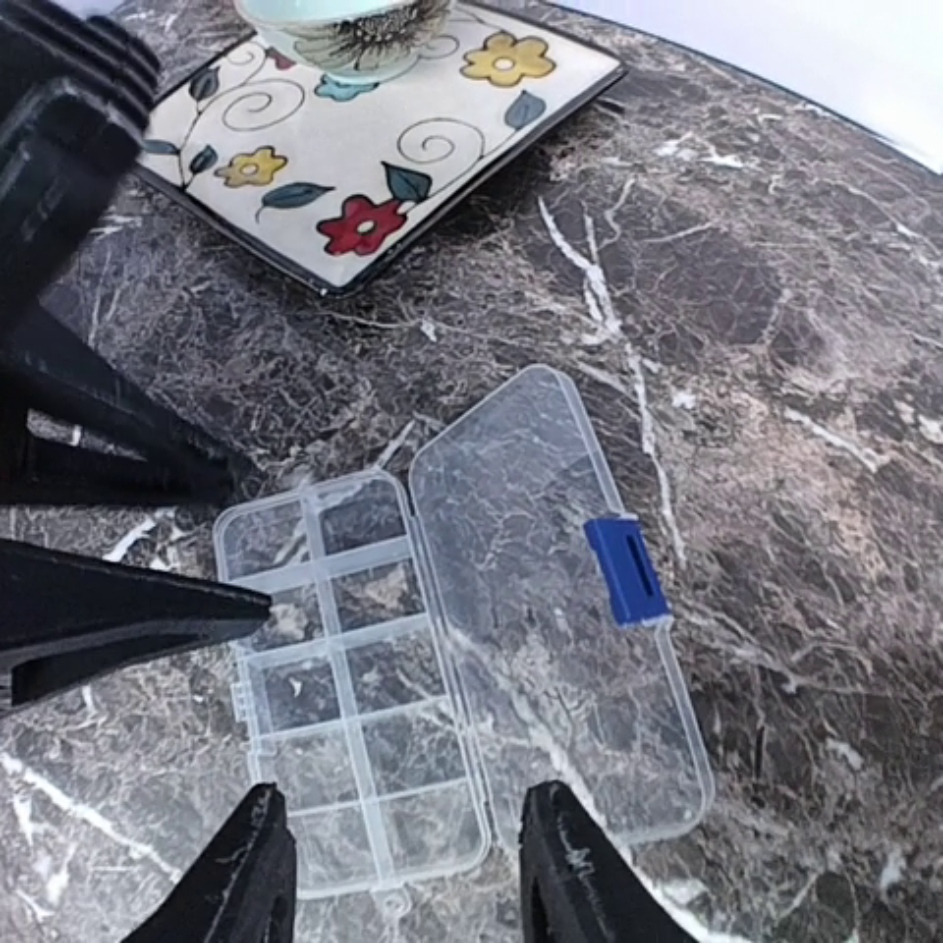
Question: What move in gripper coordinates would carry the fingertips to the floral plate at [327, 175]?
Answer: 3.8 cm left, 8.7 cm up, 26.0 cm forward

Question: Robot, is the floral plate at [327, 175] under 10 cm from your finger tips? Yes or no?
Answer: no

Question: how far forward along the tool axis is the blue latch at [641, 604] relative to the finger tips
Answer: 5.5 cm

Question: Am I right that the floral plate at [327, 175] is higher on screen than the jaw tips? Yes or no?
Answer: yes

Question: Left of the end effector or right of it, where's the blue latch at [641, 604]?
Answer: right

